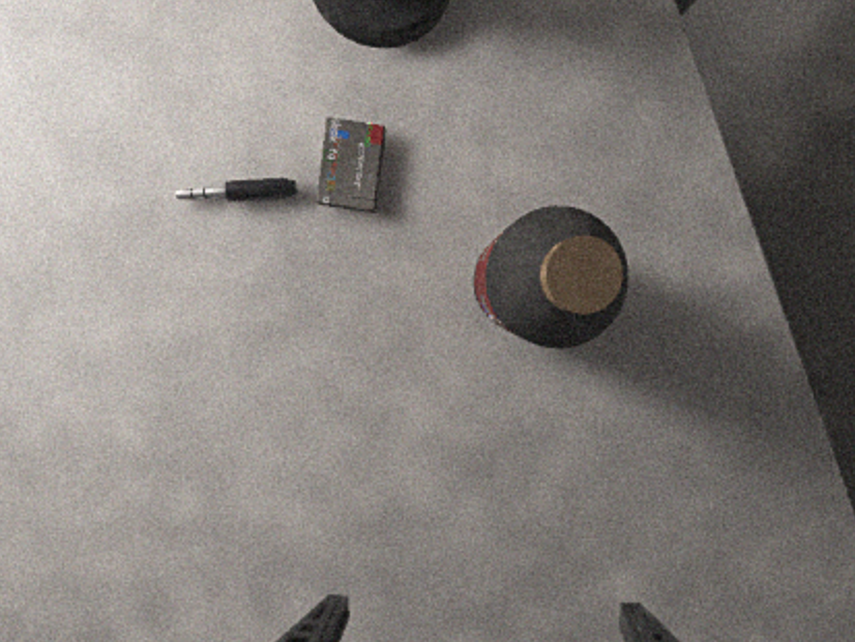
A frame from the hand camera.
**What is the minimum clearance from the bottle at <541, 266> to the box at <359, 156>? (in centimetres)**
~7 cm

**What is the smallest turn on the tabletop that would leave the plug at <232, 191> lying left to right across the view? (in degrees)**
~5°

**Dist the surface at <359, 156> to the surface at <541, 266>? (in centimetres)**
~18 cm

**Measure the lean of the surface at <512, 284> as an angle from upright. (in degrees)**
~31°

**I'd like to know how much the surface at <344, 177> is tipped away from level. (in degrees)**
~0°

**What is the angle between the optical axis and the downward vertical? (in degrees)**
~3°

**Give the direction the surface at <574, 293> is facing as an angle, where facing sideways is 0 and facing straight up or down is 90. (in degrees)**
~90°

